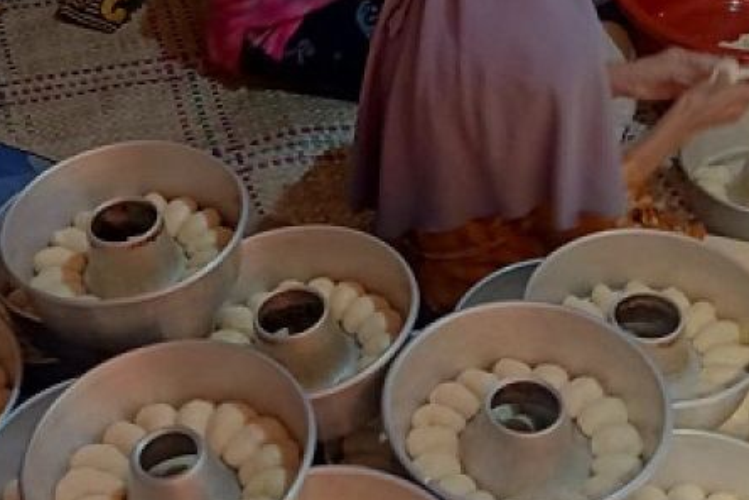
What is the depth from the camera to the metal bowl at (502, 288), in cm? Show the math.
Edge pixels: (454, 309), (539, 261)
Real size parallel to the image plane ≈ 14.9 cm
Apparent size = sqrt((539 - 454)^2 + (309 - 261)^2) = 98 px
Focal length ≈ 1460 px
Depth = focal length * real size / apparent size = 1460 * 14.9 / 98 = 222.0 cm
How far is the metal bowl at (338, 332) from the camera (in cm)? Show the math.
Edge pixels: (398, 254), (317, 436)
Real size parallel to the image plane ≈ 28.9 cm
Apparent size = sqrt((398 - 317)^2 + (436 - 254)^2) = 199 px
Depth = focal length * real size / apparent size = 1460 * 28.9 / 199 = 212.0 cm
